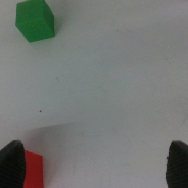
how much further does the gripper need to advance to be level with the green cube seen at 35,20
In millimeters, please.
Close to 307 mm.

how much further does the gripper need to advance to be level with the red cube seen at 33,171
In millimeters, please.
Close to 155 mm.

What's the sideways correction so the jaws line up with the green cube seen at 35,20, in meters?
Just about 0.087 m left.

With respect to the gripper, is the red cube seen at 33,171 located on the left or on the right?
It's left for the red cube seen at 33,171.

